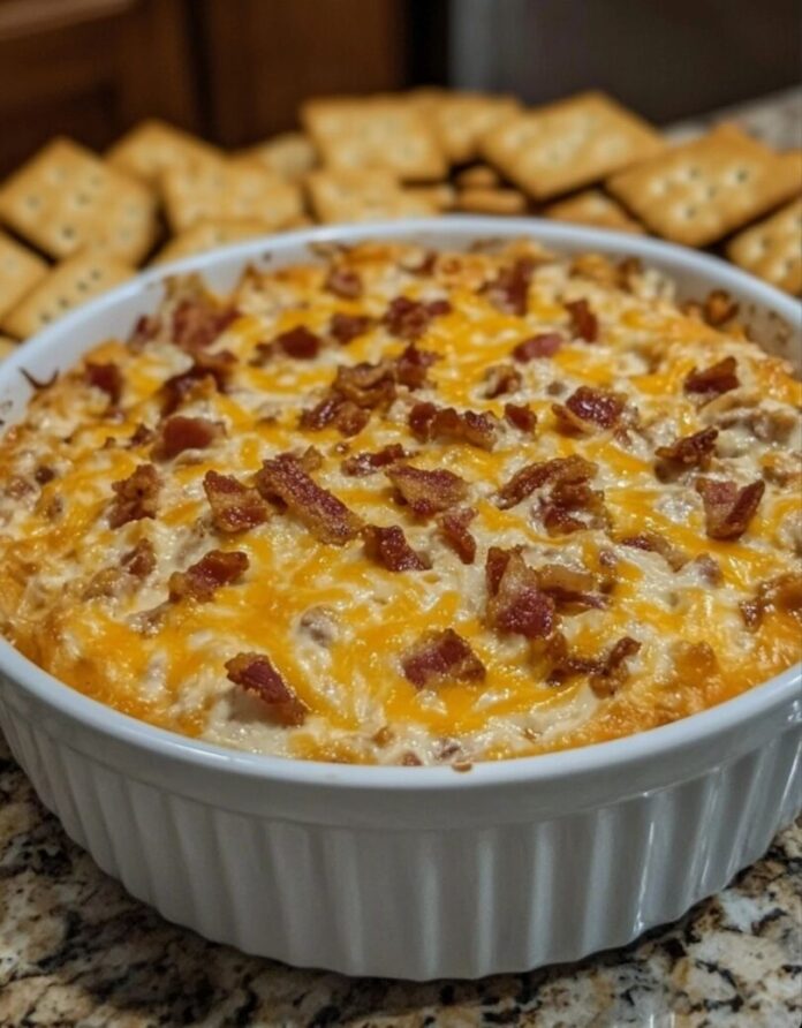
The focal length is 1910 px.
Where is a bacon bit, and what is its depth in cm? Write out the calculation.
Pixel: (308, 500)
Edge pixels: (263, 463), (354, 537)
Size in pixels = sqrt((354 - 263)^2 + (537 - 463)^2) = 117 px
Actual size ≈ 2.9 cm
Depth = focal length * actual size / size in pixels = 1910 * 2.9 / 117 = 47.3 cm
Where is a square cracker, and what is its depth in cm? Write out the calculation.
Pixel: (569, 143)
Edge pixels: (486, 157), (655, 131)
Size in pixels = sqrt((655 - 486)^2 + (157 - 131)^2) = 171 px
Actual size ≈ 5.9 cm
Depth = focal length * actual size / size in pixels = 1910 * 5.9 / 171 = 65.9 cm
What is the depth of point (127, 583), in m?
0.460
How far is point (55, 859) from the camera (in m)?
0.475
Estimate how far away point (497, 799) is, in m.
0.410
